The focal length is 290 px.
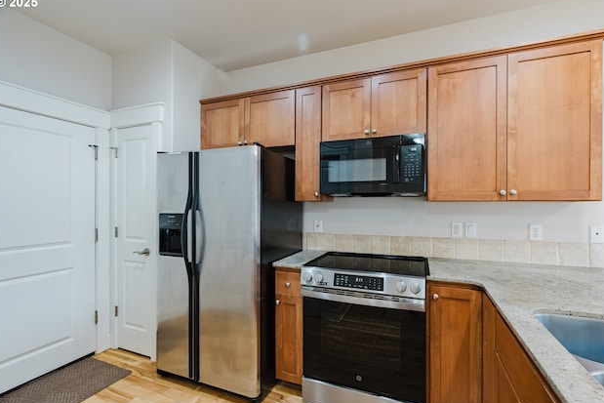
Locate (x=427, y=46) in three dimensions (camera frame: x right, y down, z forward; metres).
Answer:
(1.02, -1.25, 2.34)

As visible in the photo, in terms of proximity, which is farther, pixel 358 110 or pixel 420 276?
pixel 358 110

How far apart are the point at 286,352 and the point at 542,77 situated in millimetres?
2426

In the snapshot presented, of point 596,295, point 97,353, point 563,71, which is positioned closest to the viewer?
point 596,295

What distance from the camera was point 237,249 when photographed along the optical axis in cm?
198

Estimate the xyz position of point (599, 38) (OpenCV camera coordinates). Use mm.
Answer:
(1687, -924, 1628)

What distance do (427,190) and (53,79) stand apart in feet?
10.0

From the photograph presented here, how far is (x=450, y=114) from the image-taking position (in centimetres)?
195

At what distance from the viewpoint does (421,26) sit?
7.55ft

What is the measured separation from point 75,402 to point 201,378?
0.81 metres

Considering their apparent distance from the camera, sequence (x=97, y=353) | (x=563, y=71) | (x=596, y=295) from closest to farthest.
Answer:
(x=596, y=295)
(x=563, y=71)
(x=97, y=353)

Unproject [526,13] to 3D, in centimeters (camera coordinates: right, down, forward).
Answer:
(161, -135, 207)

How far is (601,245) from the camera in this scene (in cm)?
187

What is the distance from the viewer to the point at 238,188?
6.46 feet

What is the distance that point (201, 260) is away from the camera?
6.81ft

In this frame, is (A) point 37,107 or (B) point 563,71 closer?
(B) point 563,71

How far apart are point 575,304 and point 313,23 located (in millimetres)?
2367

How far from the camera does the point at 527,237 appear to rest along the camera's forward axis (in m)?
2.03

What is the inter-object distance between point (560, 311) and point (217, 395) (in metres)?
2.11

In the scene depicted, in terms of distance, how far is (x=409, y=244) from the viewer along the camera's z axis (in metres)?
2.34

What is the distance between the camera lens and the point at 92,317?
2597 millimetres

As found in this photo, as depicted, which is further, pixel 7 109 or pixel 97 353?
pixel 97 353

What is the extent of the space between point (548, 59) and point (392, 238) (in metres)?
1.53
